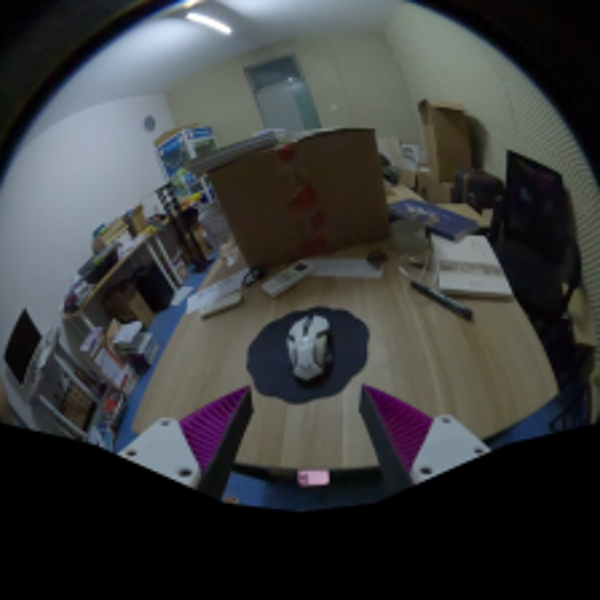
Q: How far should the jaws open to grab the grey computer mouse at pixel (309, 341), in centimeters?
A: 6.2 cm
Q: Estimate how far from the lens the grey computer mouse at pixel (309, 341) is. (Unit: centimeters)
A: 35.5 cm
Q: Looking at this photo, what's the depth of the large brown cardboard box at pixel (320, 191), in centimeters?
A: 52.1 cm
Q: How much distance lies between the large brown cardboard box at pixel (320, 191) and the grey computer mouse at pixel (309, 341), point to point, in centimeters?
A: 36.5 cm
